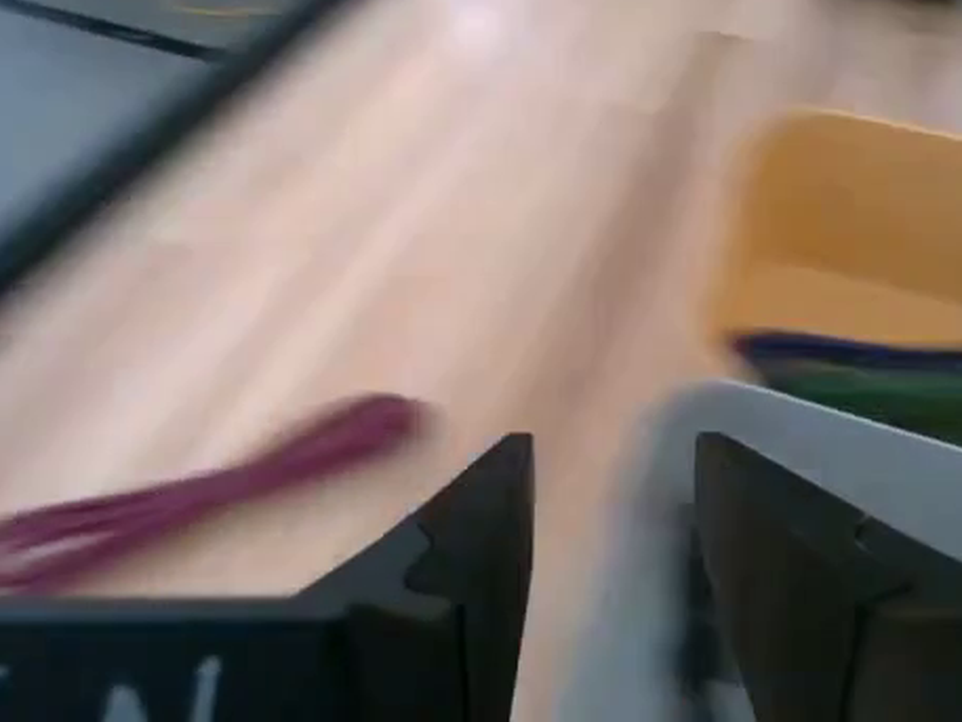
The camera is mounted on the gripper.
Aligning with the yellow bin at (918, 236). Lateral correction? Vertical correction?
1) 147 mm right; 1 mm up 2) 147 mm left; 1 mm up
1
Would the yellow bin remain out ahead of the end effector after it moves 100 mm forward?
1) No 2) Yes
2
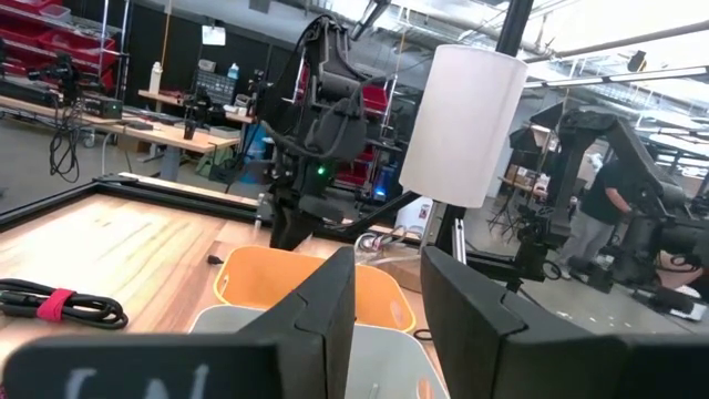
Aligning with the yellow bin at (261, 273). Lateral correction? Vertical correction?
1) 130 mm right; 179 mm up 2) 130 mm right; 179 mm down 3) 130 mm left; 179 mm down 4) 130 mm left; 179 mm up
3
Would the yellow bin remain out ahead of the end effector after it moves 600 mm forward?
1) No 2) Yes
1
